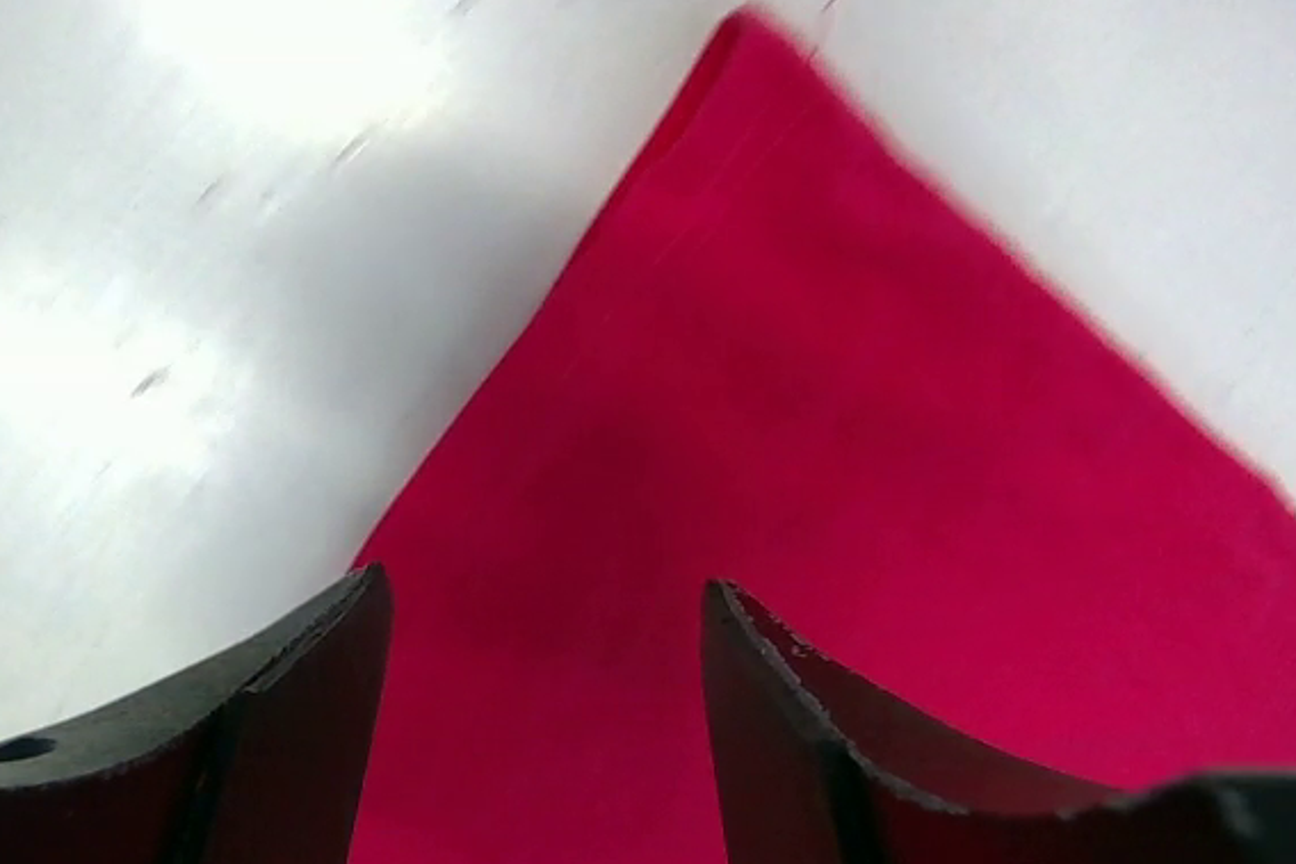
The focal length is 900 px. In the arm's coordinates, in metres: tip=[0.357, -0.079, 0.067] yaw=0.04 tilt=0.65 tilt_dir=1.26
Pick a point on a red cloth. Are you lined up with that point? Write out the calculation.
Red cloth: at (788, 381)
Going straight down, the gripper lands at: (490, 502)
Gap right in the picture ≈ 0.069 m
Gap up in the picture ≈ 0.025 m
Picture right, in the arm's axes = (cos(yaw), sin(yaw)) = (cos(0.04), sin(0.04)) = (0.999, 0.040)
Picture up, in the arm's axes = (-sin(yaw), cos(yaw)) = (-0.040, 0.999)
Move = gap right * picture right + gap up * picture up = 0.069 * (0.999, 0.040) + 0.025 * (-0.040, 0.999) = (0.068, 0.028) m
Target = tip + move = (0.357, -0.079) + (0.068, 0.028) = (0.425, -0.051) m
Length of the move = sqrt(0.068^2 + 0.028^2) = 0.074 m
Lined up (within 0.02 m)? 0.074 >= 0.02, so no
